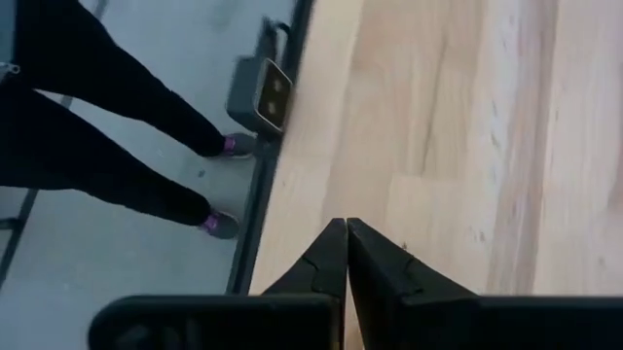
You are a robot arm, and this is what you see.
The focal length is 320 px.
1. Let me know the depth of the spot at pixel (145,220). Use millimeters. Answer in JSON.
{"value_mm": 1310}
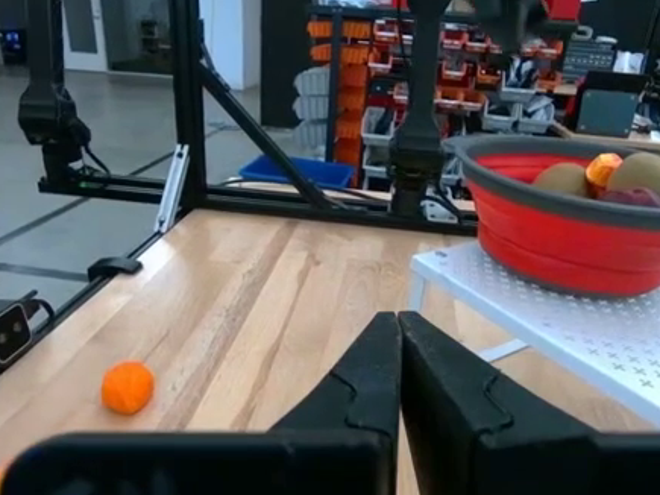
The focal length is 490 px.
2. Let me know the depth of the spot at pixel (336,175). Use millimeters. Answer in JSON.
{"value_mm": 2593}
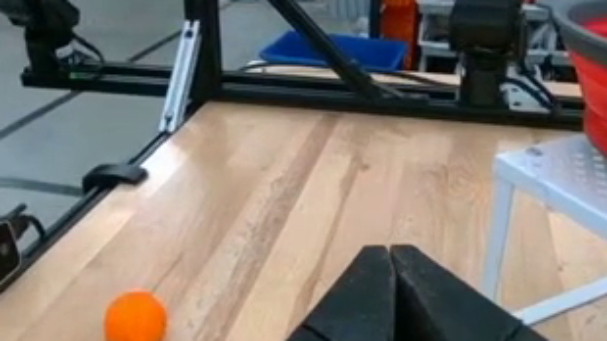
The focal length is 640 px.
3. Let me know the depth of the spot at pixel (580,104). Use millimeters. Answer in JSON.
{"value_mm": 785}
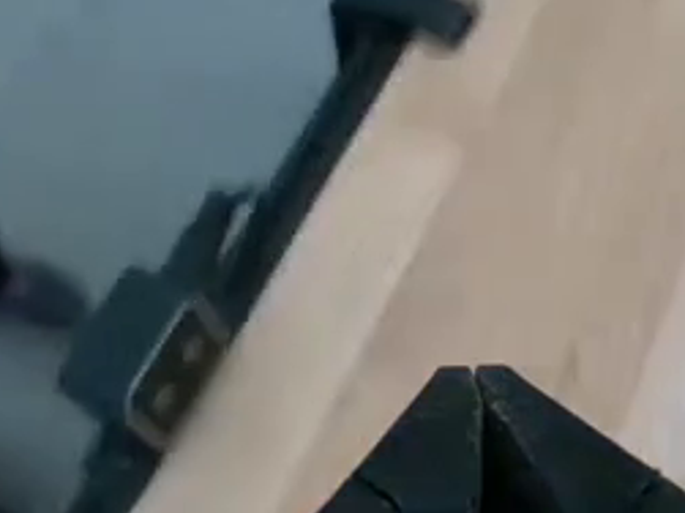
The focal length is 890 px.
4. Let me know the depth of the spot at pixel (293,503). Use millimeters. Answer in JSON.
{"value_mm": 295}
